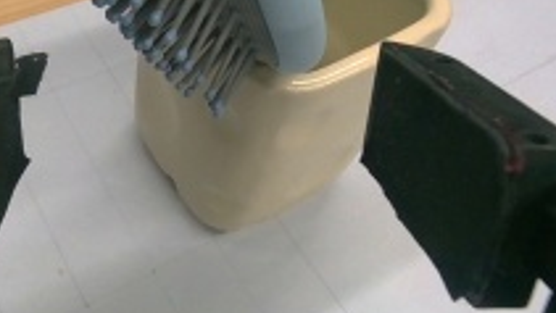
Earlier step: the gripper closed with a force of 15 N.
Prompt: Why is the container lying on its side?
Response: It isn't on its side; the container is standing upright.

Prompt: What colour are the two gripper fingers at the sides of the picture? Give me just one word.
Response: Black

Prompt: Distance of the cream cup seen at <293, 130> from the lens?
Response: 17.7 centimetres

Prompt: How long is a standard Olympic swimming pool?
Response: A standard Olympic swimming pool is 50 metres long.

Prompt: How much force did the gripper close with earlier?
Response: The gripper closed with a force of 15 N.

Prompt: which is nearer, point <412, 14> or point <220, 90>
Response: point <220, 90>

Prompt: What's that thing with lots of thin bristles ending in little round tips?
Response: It's a hairbrush.

Prompt: What distance separates the cream cup seen at <293, 130> from point <69, 98>?
Response: 13.6 centimetres

Prompt: Does point <69, 98> lie beyond 50 centimetres of the camera? Write 1 for yes and 0 for no.
Response: 0

